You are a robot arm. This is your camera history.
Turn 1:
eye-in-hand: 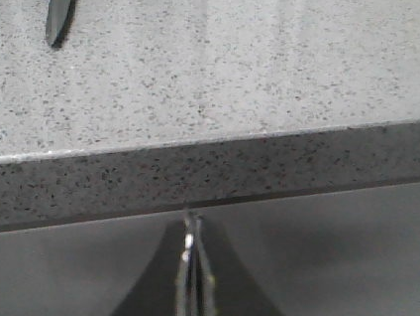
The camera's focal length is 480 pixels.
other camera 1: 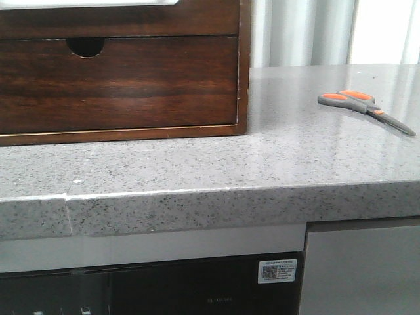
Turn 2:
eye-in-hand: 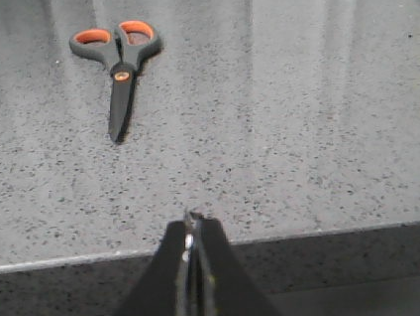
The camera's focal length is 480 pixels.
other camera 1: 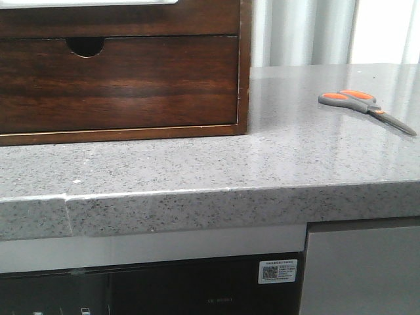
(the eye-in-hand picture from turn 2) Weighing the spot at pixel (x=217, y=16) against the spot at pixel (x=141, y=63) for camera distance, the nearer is the spot at pixel (x=141, y=63).
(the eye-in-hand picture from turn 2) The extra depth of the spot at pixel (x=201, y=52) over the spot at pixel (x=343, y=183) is 0.154m.
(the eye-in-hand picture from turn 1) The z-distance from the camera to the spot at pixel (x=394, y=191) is 0.263m.
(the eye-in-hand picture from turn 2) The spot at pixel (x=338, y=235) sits 0.238m from the camera.
